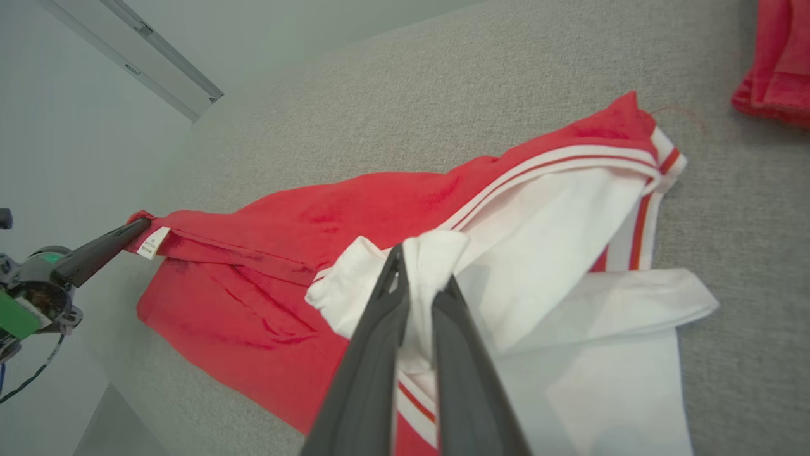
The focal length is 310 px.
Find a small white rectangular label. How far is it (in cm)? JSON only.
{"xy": [147, 251], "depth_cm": 27.3}
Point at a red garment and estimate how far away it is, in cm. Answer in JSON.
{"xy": [223, 304], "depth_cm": 23.1}
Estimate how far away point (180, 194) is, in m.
0.444
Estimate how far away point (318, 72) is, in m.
0.392
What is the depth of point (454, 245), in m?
0.087
